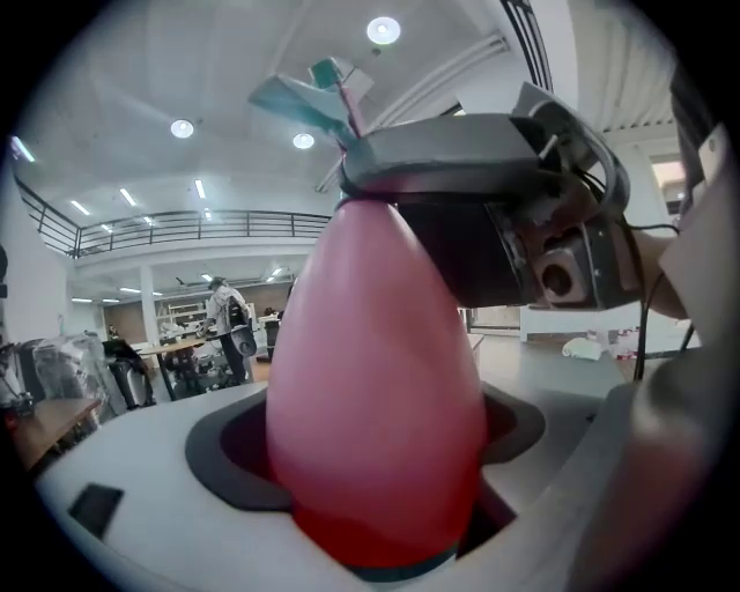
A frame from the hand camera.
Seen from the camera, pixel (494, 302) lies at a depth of 9 cm.
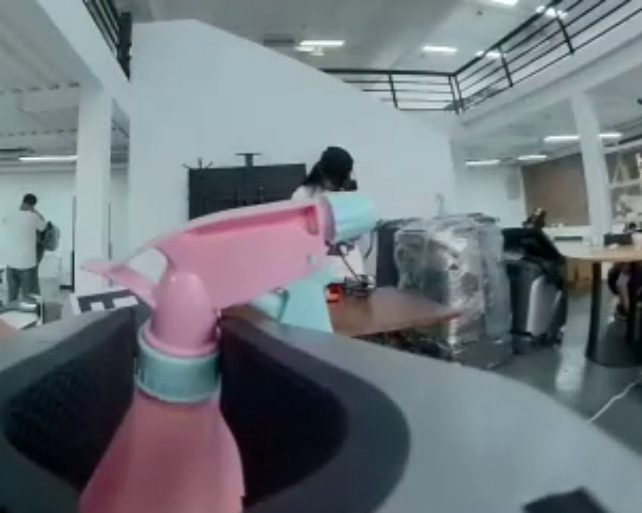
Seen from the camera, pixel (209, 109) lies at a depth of 295 cm.
